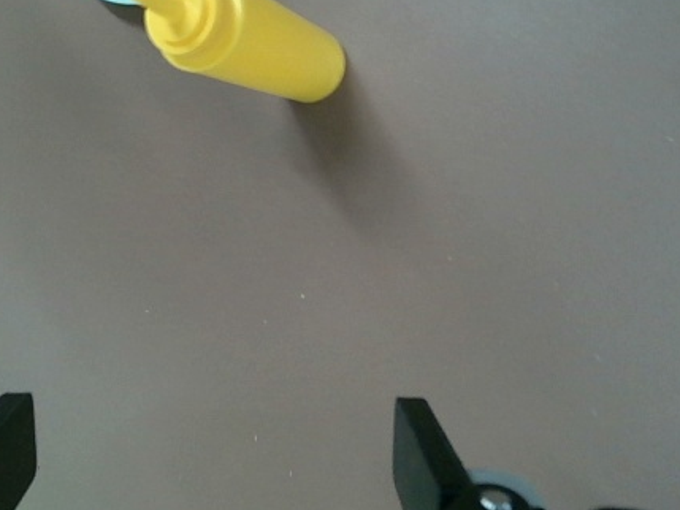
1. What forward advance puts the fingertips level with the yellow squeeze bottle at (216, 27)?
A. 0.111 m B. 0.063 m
A. 0.111 m
